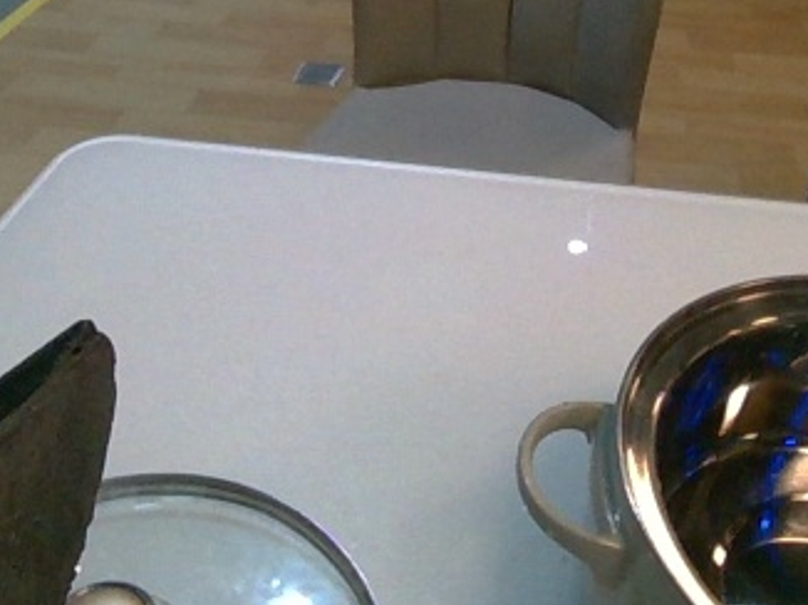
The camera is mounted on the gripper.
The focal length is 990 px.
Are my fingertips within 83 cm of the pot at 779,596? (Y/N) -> Y
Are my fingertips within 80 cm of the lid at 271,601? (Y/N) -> Y
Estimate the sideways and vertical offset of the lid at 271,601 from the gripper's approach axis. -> left by 8.1 cm and down by 34.0 cm
